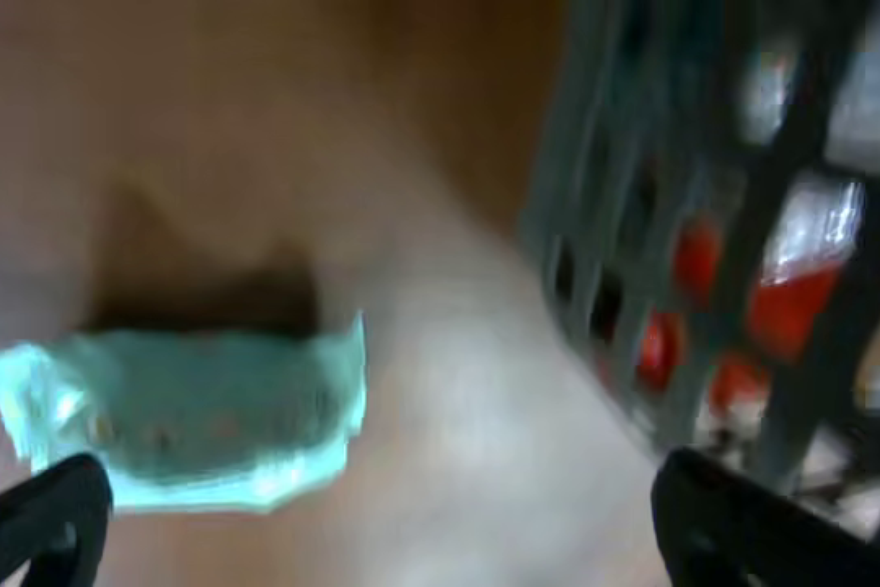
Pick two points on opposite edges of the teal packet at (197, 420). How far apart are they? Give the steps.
Physical size ≈ 10.7 cm
Endpoints: (8, 433), (363, 410)
Size in the image = sqrt((363 - 8)^2 + (433 - 410)^2) = 356 px
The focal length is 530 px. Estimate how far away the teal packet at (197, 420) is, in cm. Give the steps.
Depth = focal length * physical size / size in the image = 530 * 10.7 / 356 = 15.9 cm
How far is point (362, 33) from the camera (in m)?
0.165
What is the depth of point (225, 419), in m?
0.172
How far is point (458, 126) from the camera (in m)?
0.189
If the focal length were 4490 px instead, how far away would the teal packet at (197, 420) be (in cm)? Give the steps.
Depth = focal length * physical size / size in the image = 4490 * 10.7 / 356 = 135.0 cm
